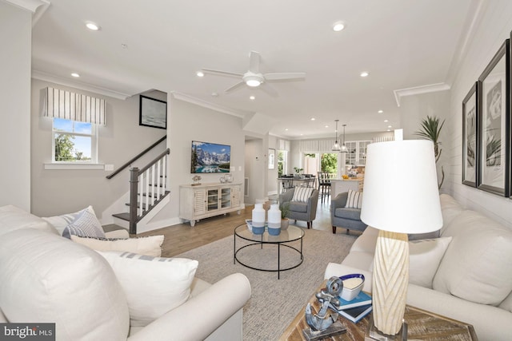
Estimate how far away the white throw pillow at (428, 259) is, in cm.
137.9
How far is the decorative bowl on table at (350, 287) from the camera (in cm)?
118.3
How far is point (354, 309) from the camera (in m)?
1.088
